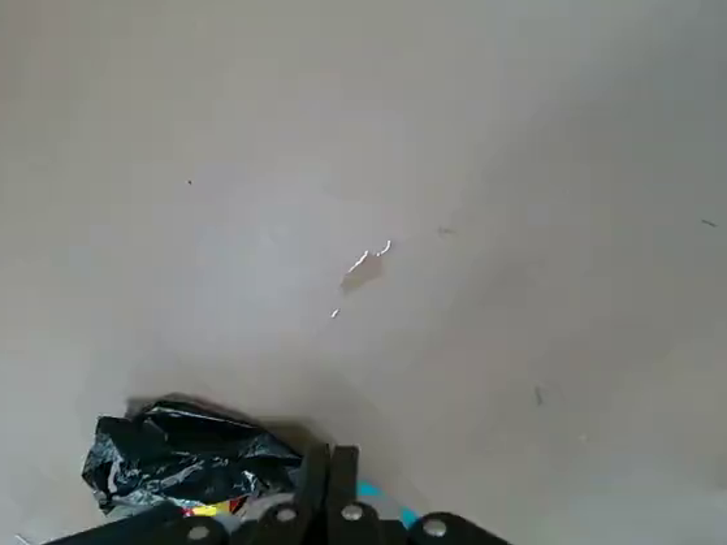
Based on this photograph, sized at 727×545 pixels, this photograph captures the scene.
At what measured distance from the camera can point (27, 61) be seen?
50.4 centimetres

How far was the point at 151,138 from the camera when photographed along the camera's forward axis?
496 mm

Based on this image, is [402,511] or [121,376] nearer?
[402,511]

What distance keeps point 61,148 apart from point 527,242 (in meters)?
0.480

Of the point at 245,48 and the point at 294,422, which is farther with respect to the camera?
the point at 294,422

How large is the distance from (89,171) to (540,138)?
448 mm

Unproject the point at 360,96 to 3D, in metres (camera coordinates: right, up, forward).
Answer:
(-0.002, 0.147, 0.427)

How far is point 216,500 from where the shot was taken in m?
0.528

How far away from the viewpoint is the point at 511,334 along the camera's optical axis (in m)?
0.464

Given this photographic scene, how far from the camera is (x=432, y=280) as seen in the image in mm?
466

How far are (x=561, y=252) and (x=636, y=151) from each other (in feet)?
0.313

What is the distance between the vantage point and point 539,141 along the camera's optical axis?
0.401 metres

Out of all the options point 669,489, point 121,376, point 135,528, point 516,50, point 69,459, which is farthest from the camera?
point 69,459

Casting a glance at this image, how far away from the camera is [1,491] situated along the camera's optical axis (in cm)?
80.2

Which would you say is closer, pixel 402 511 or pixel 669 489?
pixel 669 489

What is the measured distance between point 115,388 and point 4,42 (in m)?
0.401

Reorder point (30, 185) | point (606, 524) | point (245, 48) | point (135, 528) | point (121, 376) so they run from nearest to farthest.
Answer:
point (135, 528) → point (245, 48) → point (606, 524) → point (30, 185) → point (121, 376)

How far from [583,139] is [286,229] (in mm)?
270

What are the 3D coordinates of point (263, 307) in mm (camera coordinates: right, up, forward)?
(-105, -37, 529)

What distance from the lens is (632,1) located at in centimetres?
35.4

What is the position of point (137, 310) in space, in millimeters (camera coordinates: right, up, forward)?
(-262, -44, 579)

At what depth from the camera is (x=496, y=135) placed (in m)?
0.408

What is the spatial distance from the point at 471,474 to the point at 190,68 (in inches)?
19.28
